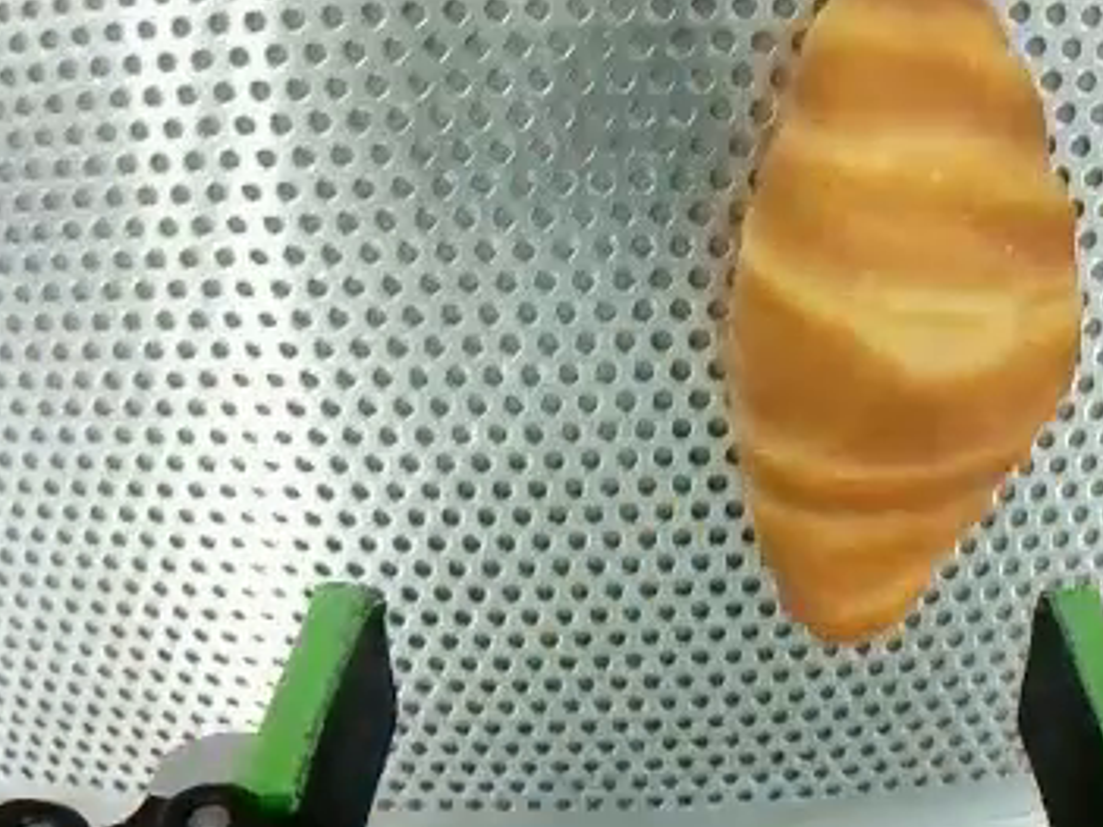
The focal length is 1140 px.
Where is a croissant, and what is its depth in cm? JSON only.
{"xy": [900, 287], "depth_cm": 19.1}
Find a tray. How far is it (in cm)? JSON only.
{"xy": [174, 143], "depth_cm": 21.8}
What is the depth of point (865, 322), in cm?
19.2
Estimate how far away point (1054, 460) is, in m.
0.258
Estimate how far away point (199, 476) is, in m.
0.243
